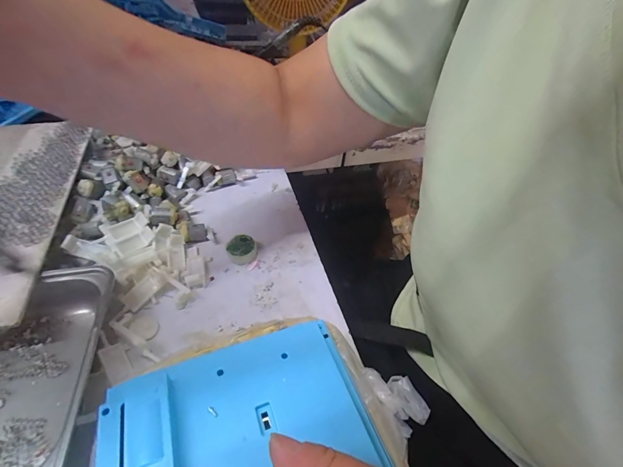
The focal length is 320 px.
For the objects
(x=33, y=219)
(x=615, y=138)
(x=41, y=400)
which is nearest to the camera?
(x=615, y=138)

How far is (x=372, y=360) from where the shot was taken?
351 millimetres

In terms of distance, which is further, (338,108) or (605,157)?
(338,108)

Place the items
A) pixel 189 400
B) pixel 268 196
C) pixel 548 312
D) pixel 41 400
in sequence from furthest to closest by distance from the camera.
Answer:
1. pixel 268 196
2. pixel 41 400
3. pixel 189 400
4. pixel 548 312

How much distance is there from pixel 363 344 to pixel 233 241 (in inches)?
7.28

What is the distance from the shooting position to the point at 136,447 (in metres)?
0.17

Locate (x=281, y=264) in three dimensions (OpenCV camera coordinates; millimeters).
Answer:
(-34, 36, 366)

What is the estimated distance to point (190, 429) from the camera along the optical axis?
0.633 ft

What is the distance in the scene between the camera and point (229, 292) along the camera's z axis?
13.23 inches

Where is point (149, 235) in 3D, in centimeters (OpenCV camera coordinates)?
(-18.1, 0.2, 36.0)

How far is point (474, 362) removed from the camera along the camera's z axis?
21.6 centimetres

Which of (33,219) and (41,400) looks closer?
(41,400)

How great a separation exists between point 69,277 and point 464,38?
1.185 feet

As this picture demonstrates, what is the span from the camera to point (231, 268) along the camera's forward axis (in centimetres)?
35.6

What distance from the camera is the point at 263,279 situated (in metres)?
0.35

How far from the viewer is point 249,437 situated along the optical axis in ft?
0.63

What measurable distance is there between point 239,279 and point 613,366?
0.29m

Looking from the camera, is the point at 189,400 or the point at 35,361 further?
the point at 35,361

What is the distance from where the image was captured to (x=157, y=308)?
1.038 feet

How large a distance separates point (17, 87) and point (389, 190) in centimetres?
71.8

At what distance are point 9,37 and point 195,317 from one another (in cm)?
23.9

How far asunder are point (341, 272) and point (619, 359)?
37.43 inches

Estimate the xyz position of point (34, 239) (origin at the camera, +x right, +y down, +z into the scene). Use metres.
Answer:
(-0.260, 0.006, 0.303)
